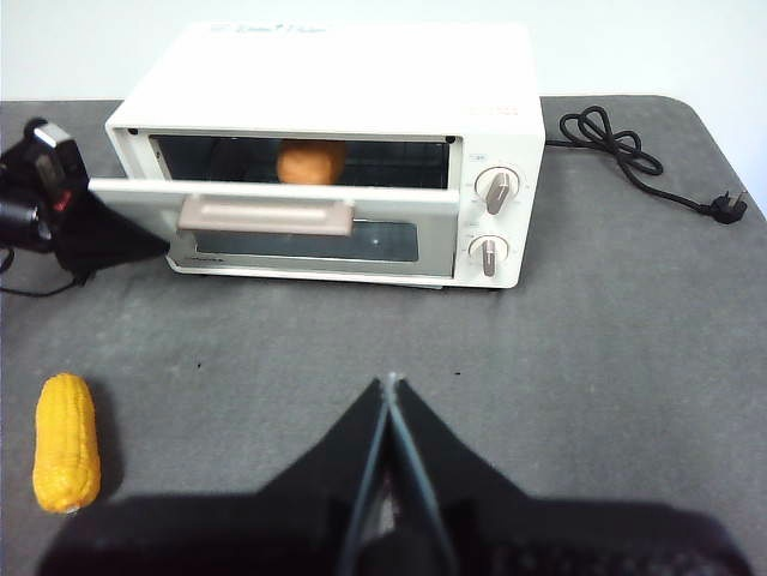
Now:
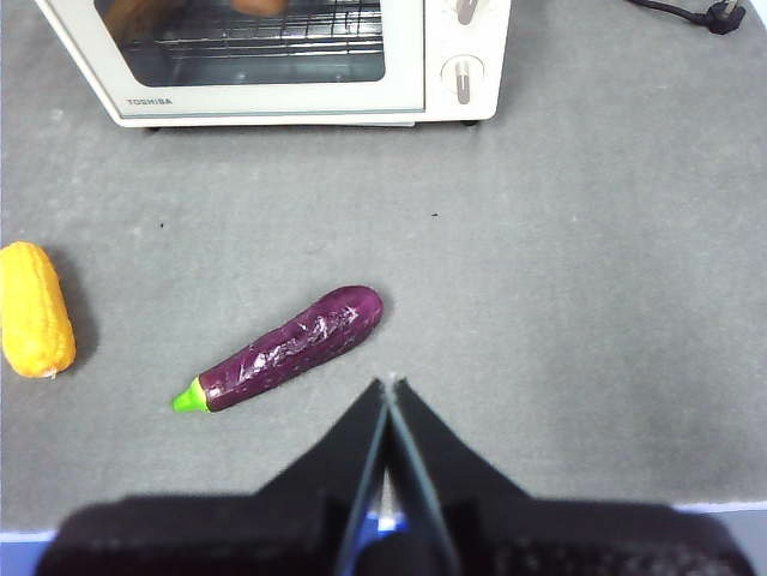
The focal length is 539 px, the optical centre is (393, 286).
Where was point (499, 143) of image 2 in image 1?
[519, 309]
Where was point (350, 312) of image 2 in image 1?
hidden
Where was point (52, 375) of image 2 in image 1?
[74, 511]
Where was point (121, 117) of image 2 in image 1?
[176, 264]
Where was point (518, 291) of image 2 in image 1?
[537, 459]
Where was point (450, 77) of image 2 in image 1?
[477, 252]
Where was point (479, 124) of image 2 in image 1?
[502, 291]
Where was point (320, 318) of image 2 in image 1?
hidden
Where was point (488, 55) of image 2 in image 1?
[512, 238]
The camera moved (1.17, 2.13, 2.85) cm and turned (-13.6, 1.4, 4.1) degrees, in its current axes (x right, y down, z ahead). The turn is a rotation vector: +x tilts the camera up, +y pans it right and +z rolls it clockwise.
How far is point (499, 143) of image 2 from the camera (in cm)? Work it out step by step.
Match in image 1: (519, 309)
Lens distortion: small
Without the rotation = (519, 309) rotated by (13.6, -1.4, -4.1) degrees = (504, 171)
Parallax in y = 171 - 143 = 28 px
Pixels from centre = 171 - 286 = -115 px
Depth = (focal length * move down - pixels from centre * move ahead) / parallax = (539 * 2.13 - (-115) * 2.85) / 28 = (1148.07 - (-327.75)) / 28 = 1475.82 / 28 = 52.7 cm
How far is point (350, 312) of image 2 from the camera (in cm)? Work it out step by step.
Match in image 1: hidden, so can't triangulate
Depth: about 39.4 cm
